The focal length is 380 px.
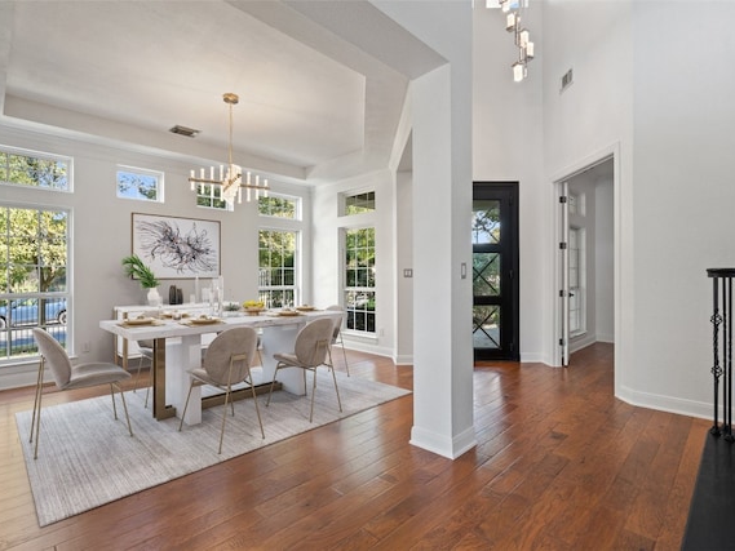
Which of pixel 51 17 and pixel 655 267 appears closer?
pixel 51 17

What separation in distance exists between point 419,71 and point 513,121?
116 inches

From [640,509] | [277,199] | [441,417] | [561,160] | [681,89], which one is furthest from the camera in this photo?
[277,199]

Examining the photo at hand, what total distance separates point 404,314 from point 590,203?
384 centimetres

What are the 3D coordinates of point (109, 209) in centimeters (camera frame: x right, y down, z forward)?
(-327, -83, 475)

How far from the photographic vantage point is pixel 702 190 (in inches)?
122

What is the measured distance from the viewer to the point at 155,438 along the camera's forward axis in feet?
8.92

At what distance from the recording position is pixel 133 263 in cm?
480

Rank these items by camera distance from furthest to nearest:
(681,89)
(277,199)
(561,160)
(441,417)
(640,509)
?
(277,199) > (561,160) > (681,89) > (441,417) > (640,509)

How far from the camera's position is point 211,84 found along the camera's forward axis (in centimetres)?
367

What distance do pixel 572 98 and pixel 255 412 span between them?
4666 millimetres

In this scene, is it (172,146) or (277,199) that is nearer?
(172,146)

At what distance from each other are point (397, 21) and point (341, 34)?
32 centimetres

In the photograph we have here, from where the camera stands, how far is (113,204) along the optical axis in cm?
478

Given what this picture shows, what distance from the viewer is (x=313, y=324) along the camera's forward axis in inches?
124

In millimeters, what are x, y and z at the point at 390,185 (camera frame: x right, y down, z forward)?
(349, -1382, 5851)

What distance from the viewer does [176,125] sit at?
15.5 feet

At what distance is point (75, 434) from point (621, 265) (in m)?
4.75

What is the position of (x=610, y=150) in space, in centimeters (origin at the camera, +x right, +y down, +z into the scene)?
(232, -120, 372)

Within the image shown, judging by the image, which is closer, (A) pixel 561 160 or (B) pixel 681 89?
(B) pixel 681 89

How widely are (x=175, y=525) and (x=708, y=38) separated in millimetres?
4836

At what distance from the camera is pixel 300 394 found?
3.75 metres

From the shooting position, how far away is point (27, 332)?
4250 millimetres
